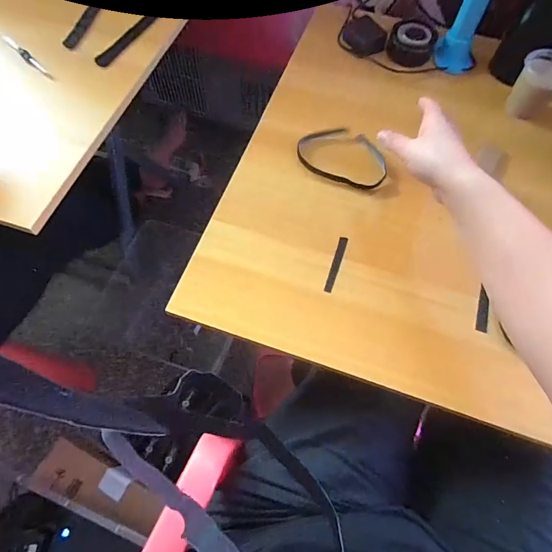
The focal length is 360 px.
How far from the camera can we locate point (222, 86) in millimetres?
1050

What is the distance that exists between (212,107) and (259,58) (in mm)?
192

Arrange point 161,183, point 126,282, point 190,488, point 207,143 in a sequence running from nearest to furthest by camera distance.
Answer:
point 190,488 < point 126,282 < point 161,183 < point 207,143

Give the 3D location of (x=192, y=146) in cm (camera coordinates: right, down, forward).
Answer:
(-26.1, -40.3, 111.7)

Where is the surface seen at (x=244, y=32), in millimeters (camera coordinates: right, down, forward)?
(-85, -663, 978)

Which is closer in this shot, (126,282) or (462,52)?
(462,52)

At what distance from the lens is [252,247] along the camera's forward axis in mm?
425

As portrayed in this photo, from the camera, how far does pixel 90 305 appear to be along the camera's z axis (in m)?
0.880

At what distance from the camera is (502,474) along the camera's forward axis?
380mm

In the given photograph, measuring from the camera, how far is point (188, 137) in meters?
1.109

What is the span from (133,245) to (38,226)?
0.458 m

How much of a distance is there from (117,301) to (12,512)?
0.449m

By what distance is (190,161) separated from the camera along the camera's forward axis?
3.710 ft

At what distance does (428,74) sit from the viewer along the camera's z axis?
597 mm

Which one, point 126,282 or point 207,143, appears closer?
point 126,282

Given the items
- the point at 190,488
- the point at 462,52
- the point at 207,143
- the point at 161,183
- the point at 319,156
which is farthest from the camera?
the point at 207,143

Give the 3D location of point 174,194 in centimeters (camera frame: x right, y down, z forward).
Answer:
(-29.0, -23.3, 102.7)

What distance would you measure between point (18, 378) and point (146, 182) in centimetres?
94.0

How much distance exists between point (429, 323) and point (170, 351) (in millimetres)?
633

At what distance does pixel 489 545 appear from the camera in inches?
14.09

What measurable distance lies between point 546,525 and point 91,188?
2.955 feet

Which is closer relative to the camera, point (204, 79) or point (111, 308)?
point (111, 308)

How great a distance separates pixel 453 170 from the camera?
310mm
